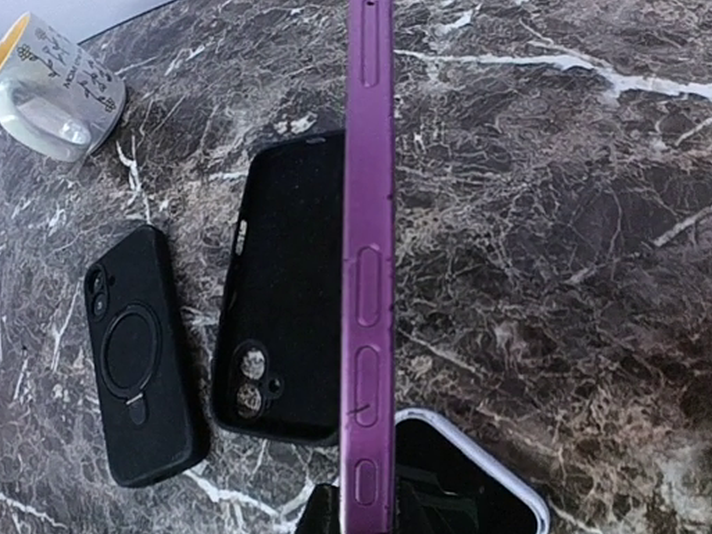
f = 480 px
Operator: Say how far pixel column 9, row 289 is from pixel column 186, row 42. Give it in millimeters.
Robot: 288 millimeters.
Operator: how far away is pixel column 186, row 42 from the camera in this shot
Give it in millimeters.
Robot: 358 millimeters.
Operator: How far is pixel column 170, row 461 from where the picture was taken, in millimeters?
Robot: 214 millimeters.
Operator: Report the depth value at pixel column 307, row 479. Give it in millimeters.
Robot: 193 millimeters.
Operator: Of pixel column 690, row 121 and pixel column 9, row 289, which one is farther from the camera?
Robot: Pixel column 9, row 289.
